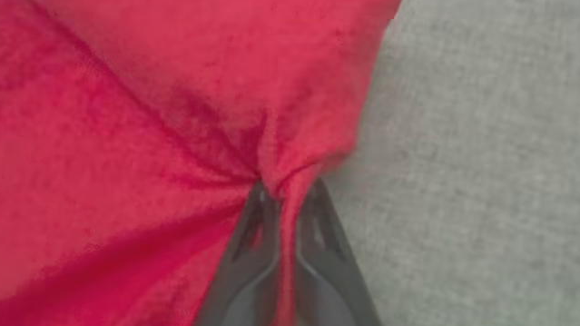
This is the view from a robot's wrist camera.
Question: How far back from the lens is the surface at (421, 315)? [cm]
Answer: It's 10 centimeters away.

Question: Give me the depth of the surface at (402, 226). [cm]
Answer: That's 11 centimeters.

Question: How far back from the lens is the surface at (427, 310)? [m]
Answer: That's 0.10 meters.

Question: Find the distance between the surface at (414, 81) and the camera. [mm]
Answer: That's 137 millimeters.

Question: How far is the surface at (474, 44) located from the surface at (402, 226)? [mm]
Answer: That's roughly 68 millimeters.

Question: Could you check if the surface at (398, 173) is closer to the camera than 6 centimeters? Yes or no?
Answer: No

